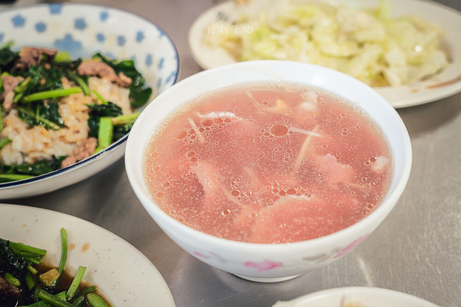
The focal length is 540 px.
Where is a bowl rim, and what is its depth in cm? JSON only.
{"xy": [270, 246], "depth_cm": 24.2}
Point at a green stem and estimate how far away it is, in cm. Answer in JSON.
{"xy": [62, 255], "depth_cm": 32.1}
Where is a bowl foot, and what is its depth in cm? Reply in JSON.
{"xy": [267, 278], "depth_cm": 30.3}
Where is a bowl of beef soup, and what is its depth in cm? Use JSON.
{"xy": [268, 166], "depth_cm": 29.9}
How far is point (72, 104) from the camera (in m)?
0.43
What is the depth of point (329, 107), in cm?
33.3
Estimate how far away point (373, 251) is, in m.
0.34
